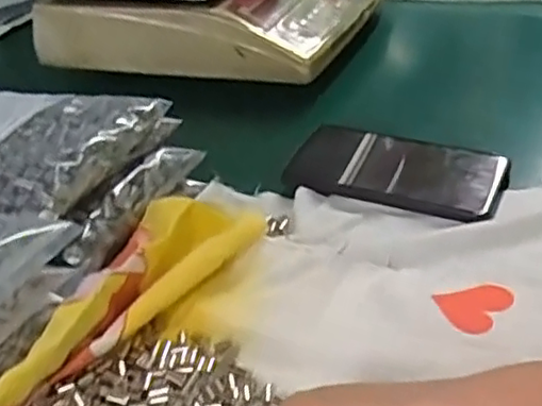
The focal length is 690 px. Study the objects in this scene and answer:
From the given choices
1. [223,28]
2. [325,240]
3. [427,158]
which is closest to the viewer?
[325,240]

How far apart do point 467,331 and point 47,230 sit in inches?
9.44

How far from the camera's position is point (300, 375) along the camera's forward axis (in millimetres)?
386

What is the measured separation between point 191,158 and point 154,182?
0.112 feet

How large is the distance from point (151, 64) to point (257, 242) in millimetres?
317

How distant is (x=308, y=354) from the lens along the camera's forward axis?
0.39 m

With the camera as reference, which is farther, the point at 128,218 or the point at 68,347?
the point at 128,218

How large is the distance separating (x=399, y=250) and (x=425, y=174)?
0.09 meters

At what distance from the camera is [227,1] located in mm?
669

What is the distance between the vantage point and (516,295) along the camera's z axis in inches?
16.00

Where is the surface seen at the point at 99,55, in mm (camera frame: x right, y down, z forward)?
(-176, -153, 739)

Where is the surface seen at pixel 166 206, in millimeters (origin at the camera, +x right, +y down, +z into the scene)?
(-68, 2, 468)

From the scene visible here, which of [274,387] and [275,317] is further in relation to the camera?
[275,317]

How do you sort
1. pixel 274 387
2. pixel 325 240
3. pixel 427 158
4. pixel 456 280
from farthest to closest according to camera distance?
pixel 427 158 > pixel 325 240 > pixel 456 280 > pixel 274 387

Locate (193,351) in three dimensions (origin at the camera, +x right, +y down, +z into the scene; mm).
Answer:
(-45, 87, 420)

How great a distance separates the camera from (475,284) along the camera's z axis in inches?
16.49

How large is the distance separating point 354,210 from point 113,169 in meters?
0.17

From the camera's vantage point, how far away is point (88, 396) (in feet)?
1.27

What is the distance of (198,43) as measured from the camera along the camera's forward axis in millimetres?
673

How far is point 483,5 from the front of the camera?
805 mm

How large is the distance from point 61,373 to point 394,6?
0.63 m

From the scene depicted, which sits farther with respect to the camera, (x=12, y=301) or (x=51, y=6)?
(x=51, y=6)

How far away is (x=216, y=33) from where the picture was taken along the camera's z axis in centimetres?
65.9
